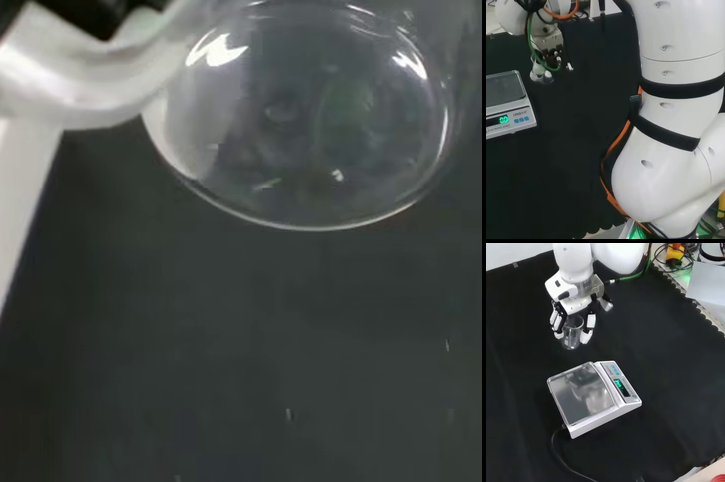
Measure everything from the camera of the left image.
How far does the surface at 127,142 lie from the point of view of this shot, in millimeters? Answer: Looks like 312 mm.
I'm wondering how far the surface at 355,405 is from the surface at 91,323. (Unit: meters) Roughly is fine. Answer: Somewhere around 0.08 m.
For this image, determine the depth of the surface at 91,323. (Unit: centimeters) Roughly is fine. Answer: Roughly 26 cm from the viewpoint.
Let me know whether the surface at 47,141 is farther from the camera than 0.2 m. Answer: yep
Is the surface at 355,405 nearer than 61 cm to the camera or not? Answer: yep
